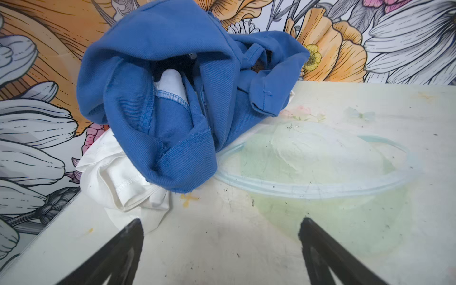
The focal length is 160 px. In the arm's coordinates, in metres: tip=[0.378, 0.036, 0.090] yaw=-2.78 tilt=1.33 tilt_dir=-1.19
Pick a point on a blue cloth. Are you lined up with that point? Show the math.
Blue cloth: pixel (170, 135)
Spot straight below the gripper: (229, 268)
Offset right in the image ~ -0.052 m
Offset up in the image ~ 0.087 m
Image right, in the arm's axes = (cos(yaw), sin(yaw)) = (cos(-2.78), sin(-2.78)) = (-0.935, -0.354)
Image up, in the arm's axes = (-sin(yaw), cos(yaw)) = (0.354, -0.935)
Move = offset right * image right + offset up * image up = -0.052 * (-0.935, -0.354) + 0.087 * (0.354, -0.935) = (0.079, -0.063) m
New position = tip + move = (0.378, 0.036) + (0.079, -0.063) = (0.457, -0.027) m
Distance to move = sqrt(0.079**2 + (-0.063)**2) = 0.101 m
Lined up (within 0.02 m)? 0.101 >= 0.02, so no
